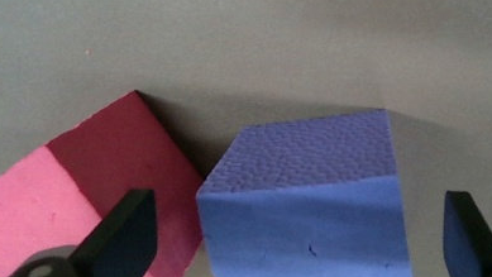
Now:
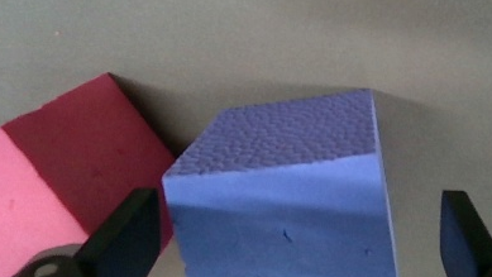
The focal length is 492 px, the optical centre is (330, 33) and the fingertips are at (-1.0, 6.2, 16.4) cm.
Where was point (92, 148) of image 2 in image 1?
[125, 165]
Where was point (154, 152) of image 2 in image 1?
[183, 169]
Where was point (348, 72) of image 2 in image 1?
[364, 90]
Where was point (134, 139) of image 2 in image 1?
[163, 156]
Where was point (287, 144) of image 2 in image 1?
[311, 164]
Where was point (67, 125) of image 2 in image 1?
[101, 142]
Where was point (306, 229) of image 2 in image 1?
[330, 245]
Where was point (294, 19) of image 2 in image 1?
[310, 35]
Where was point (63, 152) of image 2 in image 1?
[100, 168]
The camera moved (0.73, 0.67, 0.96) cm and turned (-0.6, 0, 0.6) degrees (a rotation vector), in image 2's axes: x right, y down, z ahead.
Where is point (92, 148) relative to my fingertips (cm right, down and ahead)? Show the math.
Match in image 1: (125, 165)
Lens distortion: small
Corrected for the turn = (125, 165) rotated by (0.6, 0, -0.6) degrees = (127, 162)
Shift in x = 127 - 92 = 35 px
Pixels from centre = 127 - 330 = -203 px
Depth = (focal length × move right - pixels from centre × move ahead) / shift = (492 × 0.73 - (-203) × 0.96) / 35 = (359.16 - (-194.88)) / 35 = 554.04 / 35 = 15.8 cm
Right of the camera = (x - centre x) × depth / focal length = (92 - 330) × 15.8 / 492 = -7.6 cm
Down from the camera = (y - centre y) × depth / focal length = (148 - 33) × 15.8 / 492 = 3.7 cm
From the fingertips = (right, down, depth) - fingertips = (-7.6, 3.7, 15.8) - (-1.0, 6.2, 16.4) = (-6.6, -2.5, -0.6) cm
Between the fingers? no
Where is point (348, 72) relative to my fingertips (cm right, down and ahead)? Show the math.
Match in image 1: (364, 90)
Lens distortion: small
Corrected for the turn = (364, 90) rotated by (0.6, 0, -0.6) degrees = (365, 84)
Shift in x = 365 - 348 = 17 px
Pixels from centre = 365 - 330 = 35 px
Depth = (focal length × move right - pixels from centre × move ahead) / shift = (492 × 0.73 - 35 × 0.96) / 17 = (359.16 - 33.6) / 17 = 325.56 / 17 = 19.2 cm
Right of the camera = (x - centre x) × depth / focal length = (348 - 330) × 19.2 / 492 = 0.7 cm
Down from the camera = (y - centre y) × depth / focal length = (72 - 33) × 19.2 / 492 = 1.5 cm
From the fingertips = (right, down, depth) - fingertips = (0.7, 1.5, 19.2) - (-1.0, 6.2, 16.4) = (1.7, -4.7, 2.8) cm
Between the fingers? no
